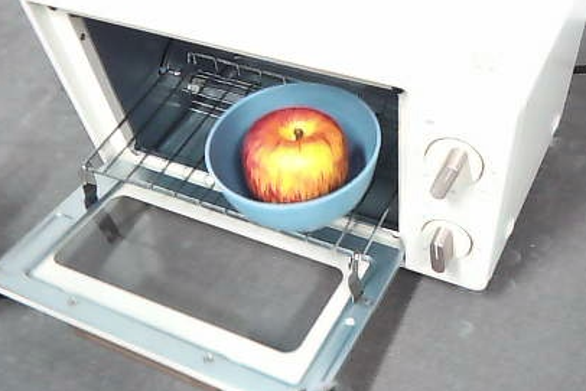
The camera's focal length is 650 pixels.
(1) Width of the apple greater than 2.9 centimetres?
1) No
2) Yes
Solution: 2
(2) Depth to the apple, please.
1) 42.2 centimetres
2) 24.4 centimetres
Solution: 1
